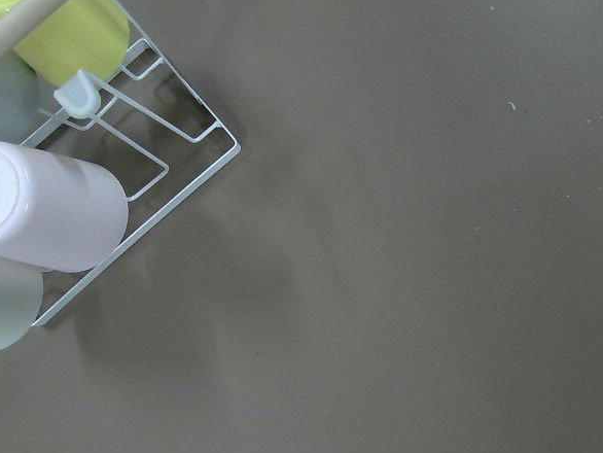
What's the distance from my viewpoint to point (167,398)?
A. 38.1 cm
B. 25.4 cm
A
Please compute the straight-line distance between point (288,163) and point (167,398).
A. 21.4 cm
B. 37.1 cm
A
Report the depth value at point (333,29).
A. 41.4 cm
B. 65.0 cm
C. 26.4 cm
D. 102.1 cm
A
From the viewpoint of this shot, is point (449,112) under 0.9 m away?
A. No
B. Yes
B
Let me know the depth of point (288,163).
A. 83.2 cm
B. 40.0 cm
B
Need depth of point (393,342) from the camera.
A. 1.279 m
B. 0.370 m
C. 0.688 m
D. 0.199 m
B
